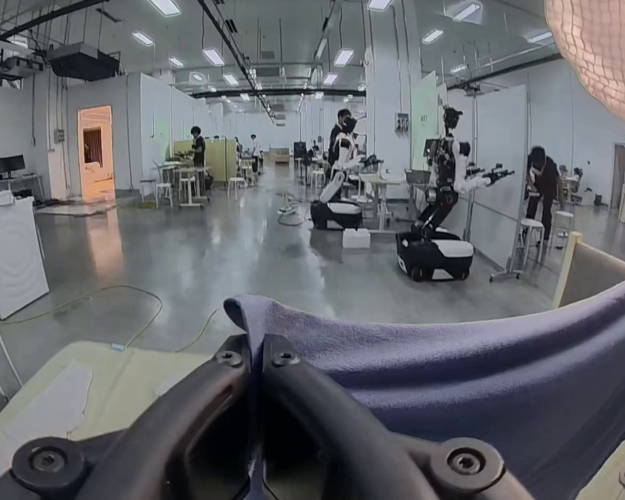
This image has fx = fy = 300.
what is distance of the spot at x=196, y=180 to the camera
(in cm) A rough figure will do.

568

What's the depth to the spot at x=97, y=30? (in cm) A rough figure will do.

406

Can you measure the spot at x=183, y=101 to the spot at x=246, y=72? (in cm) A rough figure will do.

173

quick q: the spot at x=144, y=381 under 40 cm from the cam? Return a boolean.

False

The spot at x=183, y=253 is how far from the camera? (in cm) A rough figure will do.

311

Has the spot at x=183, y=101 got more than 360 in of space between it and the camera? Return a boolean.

False

